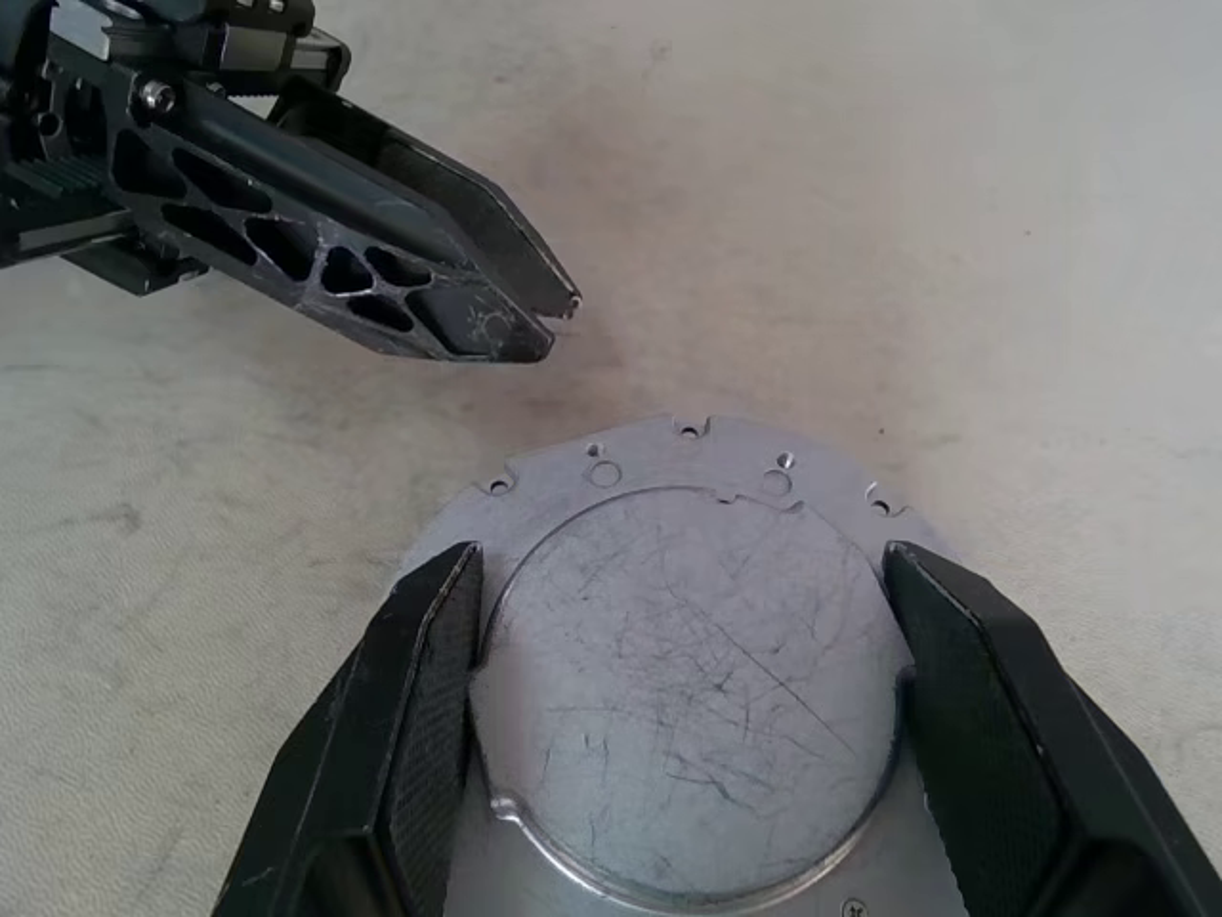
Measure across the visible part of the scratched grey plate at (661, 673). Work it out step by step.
Real size ≈ 5.4 cm
Endpoints: (476, 683), (905, 662)
Apparent size = √((905 - 476)² + (683 - 662)²) = 430 px
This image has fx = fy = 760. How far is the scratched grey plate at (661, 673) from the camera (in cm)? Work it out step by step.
Depth = focal length × real size / apparent size = 760 × 5.4 / 430 = 9.5 cm
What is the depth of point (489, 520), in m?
0.111
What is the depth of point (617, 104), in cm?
23.1
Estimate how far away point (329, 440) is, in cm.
14.7
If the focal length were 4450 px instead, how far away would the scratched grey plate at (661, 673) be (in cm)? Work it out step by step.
Depth = focal length × real size / apparent size = 4450 × 5.4 / 430 = 55.9 cm
